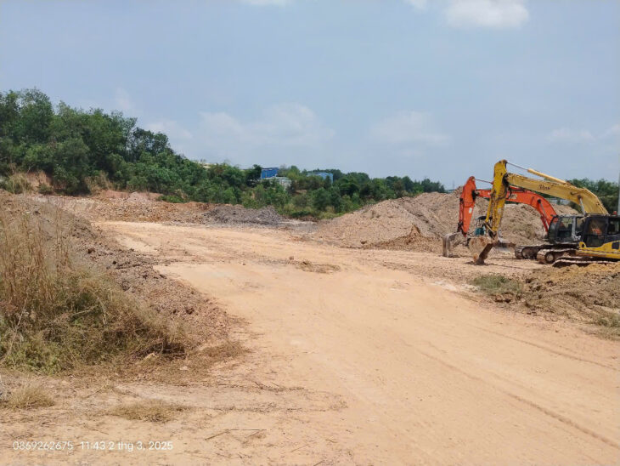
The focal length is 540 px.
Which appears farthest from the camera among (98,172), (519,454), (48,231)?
(98,172)

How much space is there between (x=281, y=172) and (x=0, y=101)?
1485 inches

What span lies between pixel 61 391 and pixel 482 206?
27.4m

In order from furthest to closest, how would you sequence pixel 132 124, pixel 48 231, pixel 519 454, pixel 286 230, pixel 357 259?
pixel 132 124, pixel 286 230, pixel 357 259, pixel 48 231, pixel 519 454

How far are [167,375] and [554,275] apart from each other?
427 inches

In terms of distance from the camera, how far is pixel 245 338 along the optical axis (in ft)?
26.6

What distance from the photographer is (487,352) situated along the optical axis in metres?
7.79

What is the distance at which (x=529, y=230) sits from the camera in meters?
26.9

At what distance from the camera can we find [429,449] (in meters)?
4.65

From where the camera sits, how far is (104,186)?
115 ft

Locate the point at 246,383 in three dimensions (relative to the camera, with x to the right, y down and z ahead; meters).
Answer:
(-0.73, 1.73, 6.20)

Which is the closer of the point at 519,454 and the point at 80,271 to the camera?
the point at 519,454

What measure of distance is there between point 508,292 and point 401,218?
13.3 m

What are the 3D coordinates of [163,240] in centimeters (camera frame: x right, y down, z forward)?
(-527, 26, 1933)

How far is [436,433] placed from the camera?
16.3 ft

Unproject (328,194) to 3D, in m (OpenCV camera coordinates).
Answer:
(1.21, -2.55, 35.53)

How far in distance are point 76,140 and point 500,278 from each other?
27.8 m

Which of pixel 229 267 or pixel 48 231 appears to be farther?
pixel 229 267

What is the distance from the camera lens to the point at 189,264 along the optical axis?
13938mm

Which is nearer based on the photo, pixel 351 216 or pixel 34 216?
pixel 34 216

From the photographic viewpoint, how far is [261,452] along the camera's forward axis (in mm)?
4363

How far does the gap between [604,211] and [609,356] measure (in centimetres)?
1052

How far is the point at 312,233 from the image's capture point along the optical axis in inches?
1011
